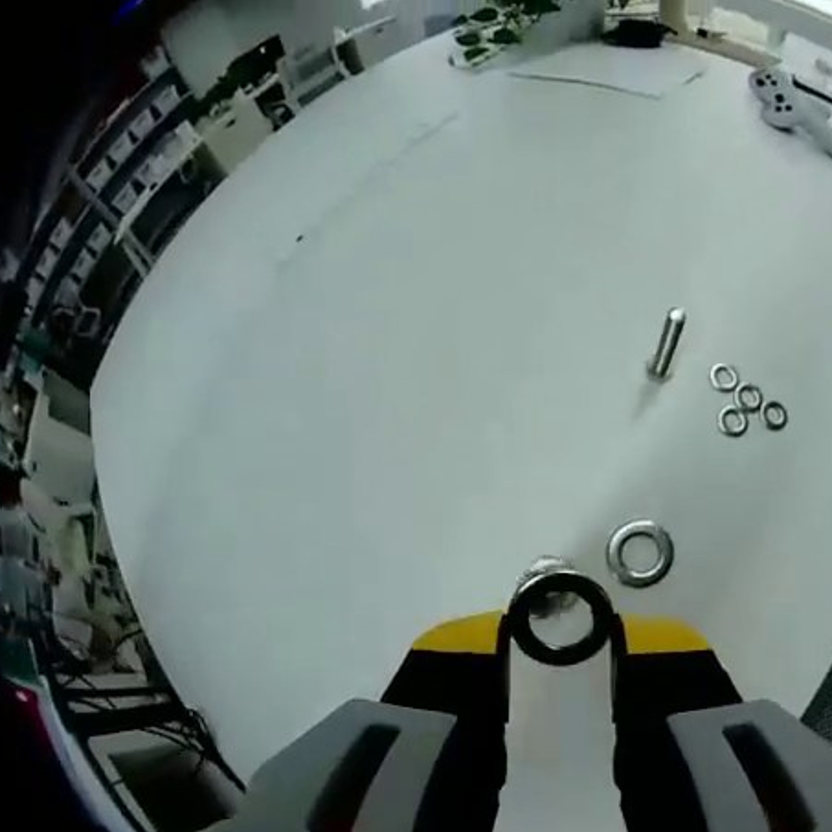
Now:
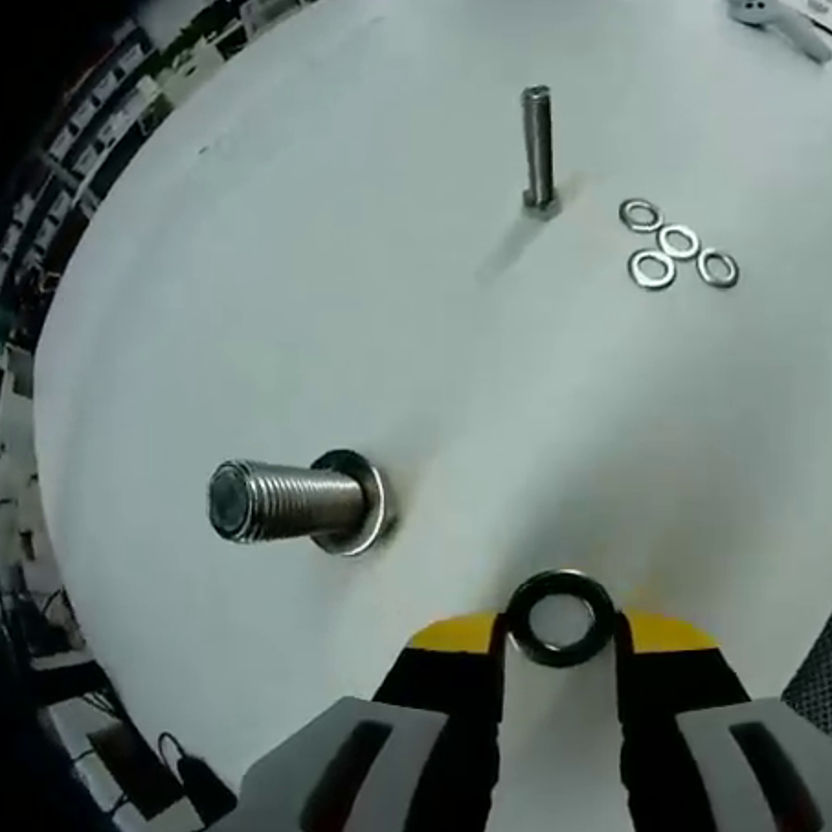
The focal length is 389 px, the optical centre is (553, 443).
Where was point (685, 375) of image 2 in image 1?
[753, 493]
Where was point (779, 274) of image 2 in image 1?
[812, 411]
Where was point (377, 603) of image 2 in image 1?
hidden
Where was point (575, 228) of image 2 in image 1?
[682, 390]
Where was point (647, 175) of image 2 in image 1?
[725, 339]
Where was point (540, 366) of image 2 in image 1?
[668, 493]
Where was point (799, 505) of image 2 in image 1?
[822, 567]
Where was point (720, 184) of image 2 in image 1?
[773, 340]
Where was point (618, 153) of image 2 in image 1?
[703, 318]
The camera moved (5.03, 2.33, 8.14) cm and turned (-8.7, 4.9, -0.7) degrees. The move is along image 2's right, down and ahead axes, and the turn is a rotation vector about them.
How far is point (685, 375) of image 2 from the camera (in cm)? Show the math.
Same point in image 1: (753, 493)
Lens distortion: too large to triangulate
Estimated depth ~ 13.4 cm
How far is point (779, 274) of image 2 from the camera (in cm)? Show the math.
Same point in image 1: (812, 411)
Lens distortion: too large to triangulate
Estimated depth ~ 14.0 cm
